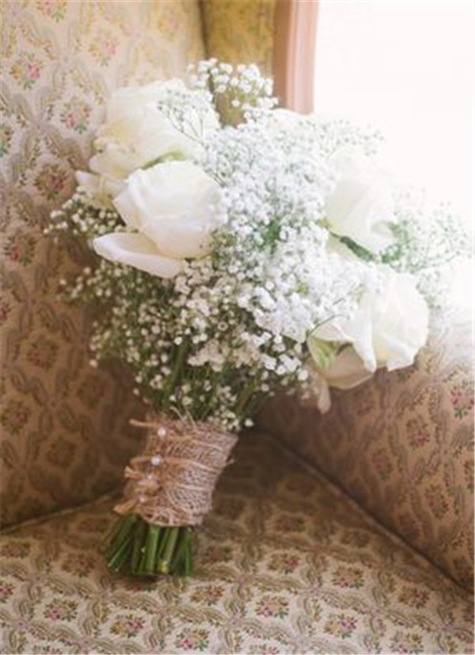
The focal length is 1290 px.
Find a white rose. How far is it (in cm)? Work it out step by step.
Position in the image: (140, 137)
Endpoints: (78, 181), (210, 107)
Size in pixels = sqrt((210 - 78)**2 + (181 - 107)**2) = 151 px
True size ~ 9.5 cm
Distance from the camera = focal length * true size / size in pixels = 1290 * 9.5 / 151 = 81.2 cm
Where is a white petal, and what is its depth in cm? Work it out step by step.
Position in the image: (136, 253)
Endpoints: (95, 238), (180, 270)
Size in pixels = sqrt((180 - 95)**2 + (270 - 238)**2) = 91 px
True size ~ 5.4 cm
Distance from the camera = focal length * true size / size in pixels = 1290 * 5.4 / 91 = 76.5 cm
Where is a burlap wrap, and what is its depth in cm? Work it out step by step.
Position in the image: (175, 471)
Endpoints: (143, 517), (208, 425)
Size in pixels = sqrt((208 - 143)**2 + (517 - 425)**2) = 113 px
True size ~ 7.2 cm
Distance from the camera = focal length * true size / size in pixels = 1290 * 7.2 / 113 = 82.2 cm
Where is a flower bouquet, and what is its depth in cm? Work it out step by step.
Position in the image: (234, 278)
Endpoints: (159, 571), (270, 80)
Size in pixels = sqrt((270 - 159)**2 + (571 - 80)**2) = 503 px
True size ~ 31.2 cm
Distance from the camera = focal length * true size / size in pixels = 1290 * 31.2 / 503 = 80.0 cm
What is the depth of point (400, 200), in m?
0.851
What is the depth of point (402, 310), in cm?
81.6
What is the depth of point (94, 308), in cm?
90.7
